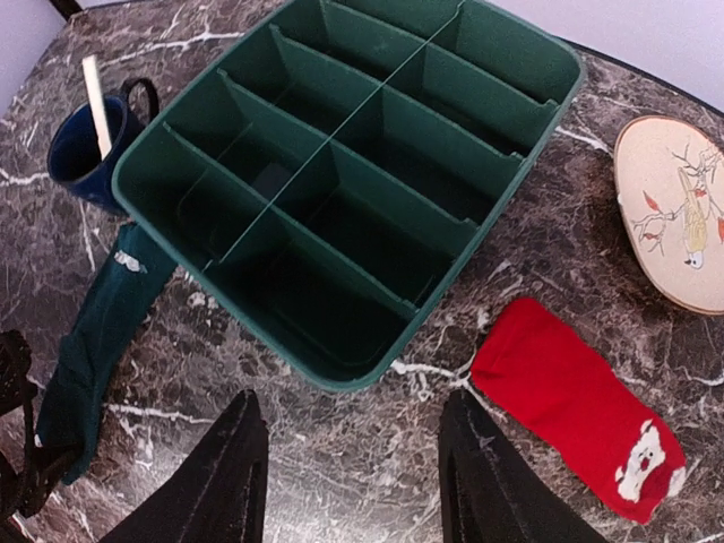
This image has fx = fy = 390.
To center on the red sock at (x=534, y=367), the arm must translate right.
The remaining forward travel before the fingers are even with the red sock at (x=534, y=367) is 12.2 cm.
